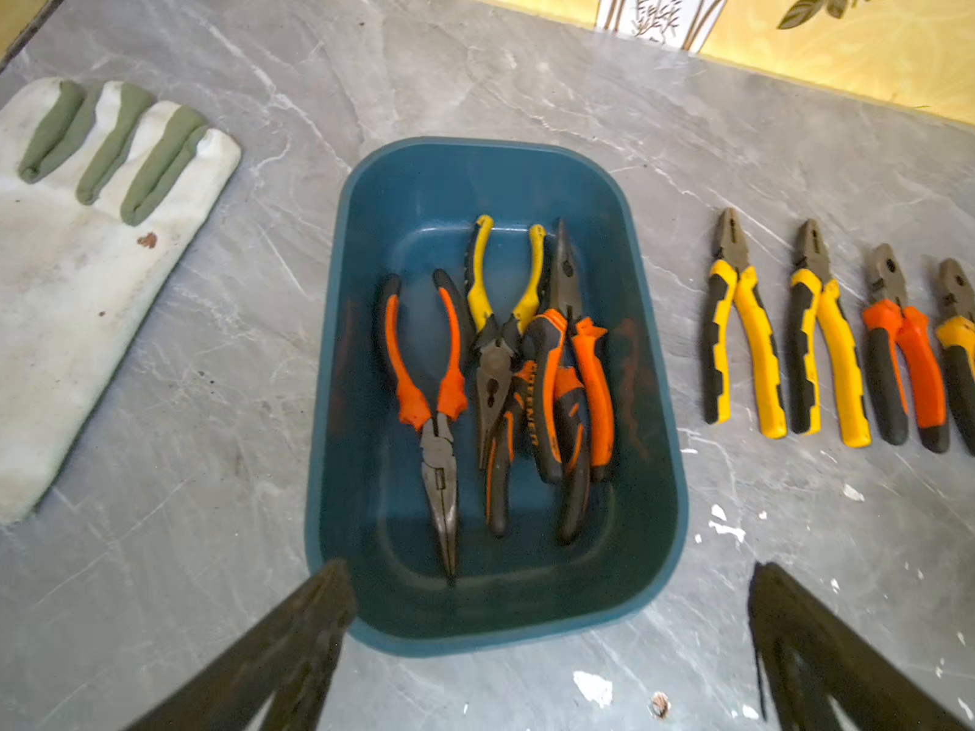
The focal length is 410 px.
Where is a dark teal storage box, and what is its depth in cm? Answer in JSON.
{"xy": [531, 587], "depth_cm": 22.0}
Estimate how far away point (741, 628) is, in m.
0.235
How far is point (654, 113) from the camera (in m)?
0.382
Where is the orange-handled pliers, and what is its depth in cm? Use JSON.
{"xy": [429, 422], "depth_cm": 22.8}
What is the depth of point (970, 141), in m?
0.455
